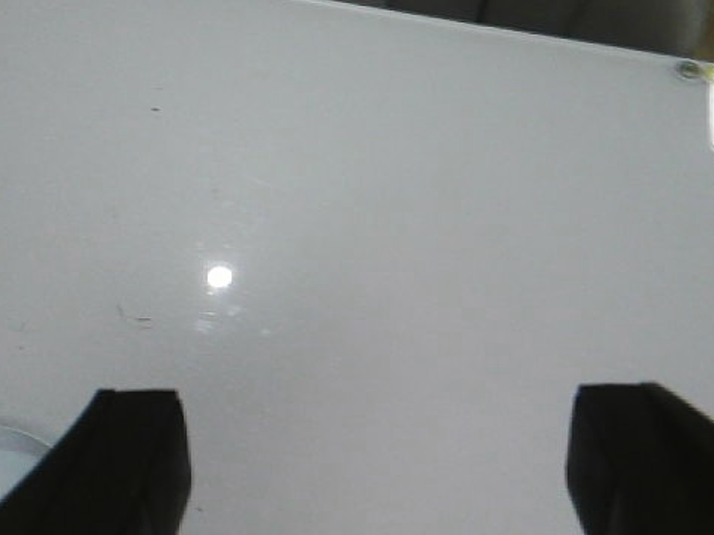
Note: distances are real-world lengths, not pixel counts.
Distance between pixel <223, 381> and pixel <117, 313> please
Round it.
They're about 4 in apart.
Compute the depth of pixel <251, 21> in camera coordinates. Round it.
Looks like 30 in.
At what distance from the camera does pixel <117, 313> appear? Round it.
Roughly 23 in.
what is distance of pixel <153, 235> to the camera
Round it.
Roughly 25 in.
From this vantage point, how far off is pixel <148, 472>? Round it.
I'd say 4 in.
